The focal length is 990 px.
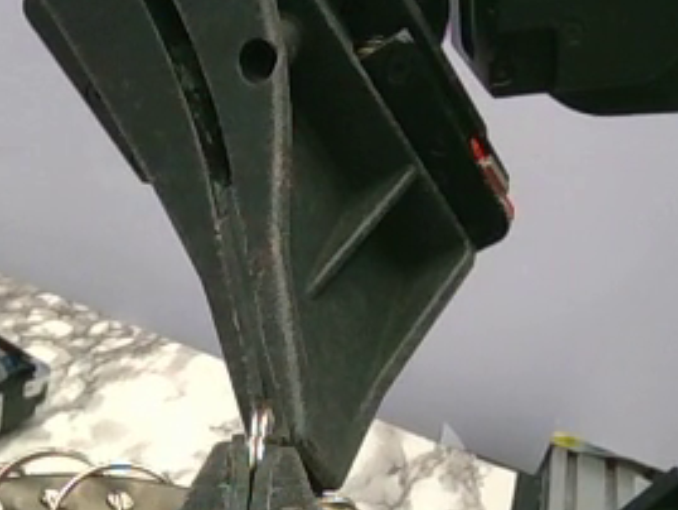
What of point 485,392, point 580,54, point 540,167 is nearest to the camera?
point 580,54

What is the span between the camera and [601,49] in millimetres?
281

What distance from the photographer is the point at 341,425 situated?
170 millimetres

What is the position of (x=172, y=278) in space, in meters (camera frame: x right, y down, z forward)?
(-0.130, 0.020, 0.770)

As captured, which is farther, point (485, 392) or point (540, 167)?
point (485, 392)

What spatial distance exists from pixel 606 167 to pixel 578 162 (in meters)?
0.018

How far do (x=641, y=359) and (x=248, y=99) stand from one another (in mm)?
577

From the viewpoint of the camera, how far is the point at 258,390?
0.551 feet

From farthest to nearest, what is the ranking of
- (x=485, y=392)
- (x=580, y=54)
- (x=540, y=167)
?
1. (x=485, y=392)
2. (x=540, y=167)
3. (x=580, y=54)

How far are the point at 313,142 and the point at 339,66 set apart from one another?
1.6 centimetres

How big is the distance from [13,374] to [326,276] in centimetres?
41.5

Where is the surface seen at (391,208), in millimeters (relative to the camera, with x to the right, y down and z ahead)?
(11, -10, 214)

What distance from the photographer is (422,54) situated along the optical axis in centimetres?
21.5

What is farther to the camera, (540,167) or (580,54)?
(540,167)

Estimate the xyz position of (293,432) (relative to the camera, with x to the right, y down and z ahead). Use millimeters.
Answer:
(-8, 29, 160)

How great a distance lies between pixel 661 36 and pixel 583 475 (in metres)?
0.490

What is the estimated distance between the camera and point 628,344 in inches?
27.73

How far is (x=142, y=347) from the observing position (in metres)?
0.705

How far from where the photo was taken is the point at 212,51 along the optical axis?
194 millimetres

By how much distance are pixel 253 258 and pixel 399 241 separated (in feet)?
0.154

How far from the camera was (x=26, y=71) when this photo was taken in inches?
29.32

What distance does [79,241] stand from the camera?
77.8 cm
